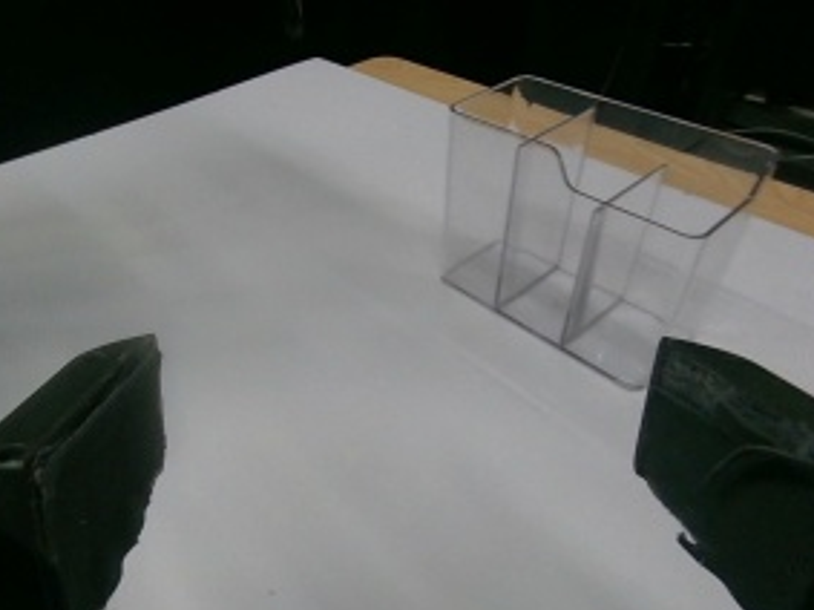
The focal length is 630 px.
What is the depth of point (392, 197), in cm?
43.4
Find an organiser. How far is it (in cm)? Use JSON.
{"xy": [642, 191], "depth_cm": 29.1}
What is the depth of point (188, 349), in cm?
33.1
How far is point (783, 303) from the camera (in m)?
0.33
